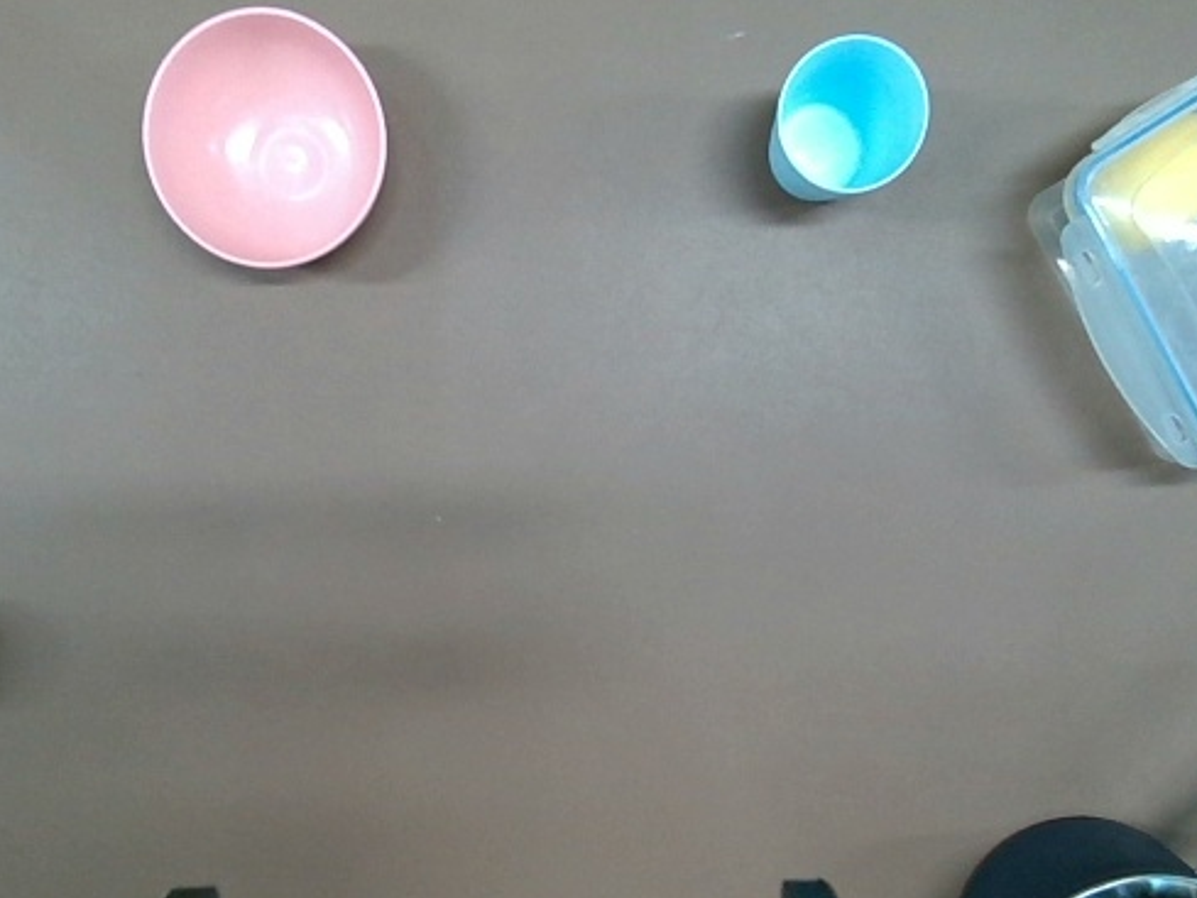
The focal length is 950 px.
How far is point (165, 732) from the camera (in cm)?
63.4
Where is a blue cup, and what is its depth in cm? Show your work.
Position in the image: (848, 128)
Endpoints: (836, 196), (868, 35)
Span in the image = sqrt((868 - 836)**2 + (196 - 35)**2) = 164 px
Real span ~ 9.5 cm
Distance from the camera = focal length * real span / span in the image = 950 * 9.5 / 164 = 55.0 cm
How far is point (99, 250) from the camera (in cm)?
57.8
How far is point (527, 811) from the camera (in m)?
0.64
